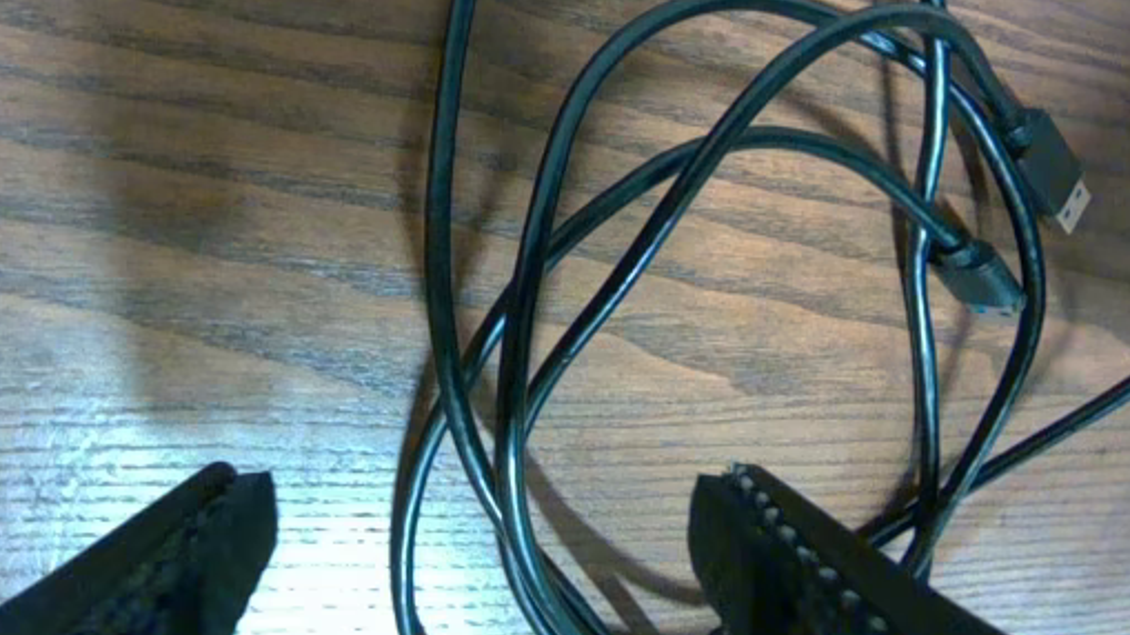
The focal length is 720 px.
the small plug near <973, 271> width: 1.3 cm.
